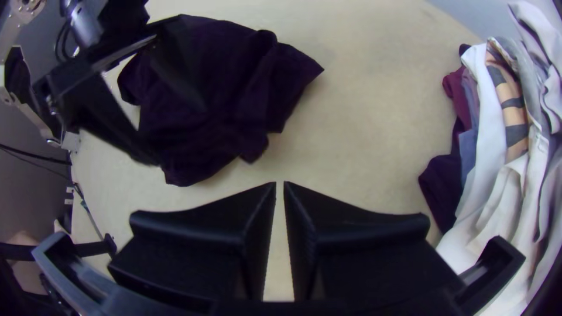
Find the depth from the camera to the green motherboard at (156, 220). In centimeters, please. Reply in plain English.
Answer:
I'd need a view that shows the green motherboard, and this one doesn't.
